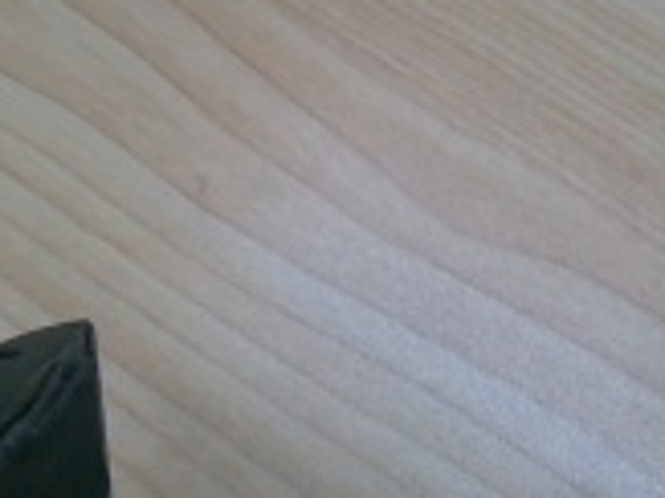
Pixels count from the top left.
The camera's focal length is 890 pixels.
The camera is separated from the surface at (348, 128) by 15cm.
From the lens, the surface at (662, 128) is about 15cm away.
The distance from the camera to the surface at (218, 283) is 13cm.
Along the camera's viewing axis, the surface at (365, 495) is 12cm out.
